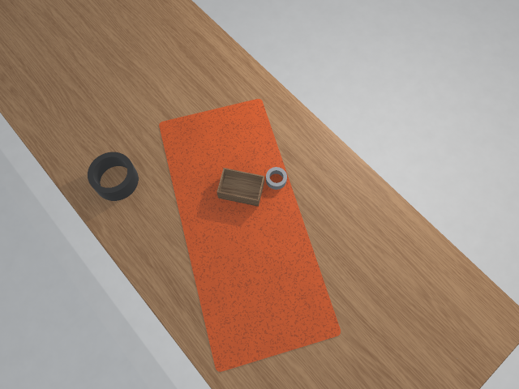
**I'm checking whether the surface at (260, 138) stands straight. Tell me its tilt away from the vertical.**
90°

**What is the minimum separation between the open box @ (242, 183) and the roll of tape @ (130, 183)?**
19.1 cm

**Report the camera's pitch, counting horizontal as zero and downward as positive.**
68°

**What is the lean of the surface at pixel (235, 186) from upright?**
90°

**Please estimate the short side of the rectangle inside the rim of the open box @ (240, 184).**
5.6 cm

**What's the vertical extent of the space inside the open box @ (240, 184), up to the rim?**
3.3 cm

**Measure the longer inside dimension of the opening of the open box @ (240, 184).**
8.9 cm

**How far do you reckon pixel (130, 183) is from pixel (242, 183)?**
25.3 cm

